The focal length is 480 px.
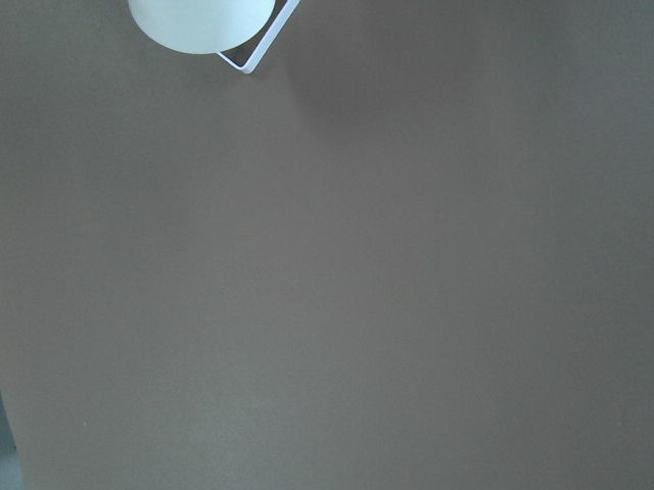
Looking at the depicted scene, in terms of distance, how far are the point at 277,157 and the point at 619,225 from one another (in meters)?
0.219

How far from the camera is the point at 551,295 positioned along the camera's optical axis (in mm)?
305

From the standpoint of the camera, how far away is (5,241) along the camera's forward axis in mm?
336

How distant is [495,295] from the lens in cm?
30.8

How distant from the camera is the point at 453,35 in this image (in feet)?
0.952

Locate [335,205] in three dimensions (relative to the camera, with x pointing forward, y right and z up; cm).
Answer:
(30.9, 0.5, 2.7)

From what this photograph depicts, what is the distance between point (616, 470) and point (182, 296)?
31.7 cm

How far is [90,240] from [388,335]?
21.5 cm

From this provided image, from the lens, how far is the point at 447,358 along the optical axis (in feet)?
1.038

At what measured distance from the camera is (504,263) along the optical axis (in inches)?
11.99

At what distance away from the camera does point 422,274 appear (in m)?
0.310

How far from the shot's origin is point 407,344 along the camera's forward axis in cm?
31.7

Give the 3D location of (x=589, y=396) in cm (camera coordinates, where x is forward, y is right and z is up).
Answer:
(31.2, 17.2, -9.8)

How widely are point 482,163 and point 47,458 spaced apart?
0.379 meters

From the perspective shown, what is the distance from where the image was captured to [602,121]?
0.289 metres

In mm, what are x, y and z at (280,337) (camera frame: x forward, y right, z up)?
(324, -32, -61)

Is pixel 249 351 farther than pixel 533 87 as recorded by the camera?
Yes

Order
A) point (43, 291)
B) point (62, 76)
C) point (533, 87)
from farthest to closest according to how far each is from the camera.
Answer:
point (43, 291) > point (62, 76) > point (533, 87)

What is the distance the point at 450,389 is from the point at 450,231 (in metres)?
0.107

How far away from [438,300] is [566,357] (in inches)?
3.59

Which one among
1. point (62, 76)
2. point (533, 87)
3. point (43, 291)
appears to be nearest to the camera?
point (533, 87)

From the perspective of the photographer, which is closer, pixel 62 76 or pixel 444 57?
pixel 444 57
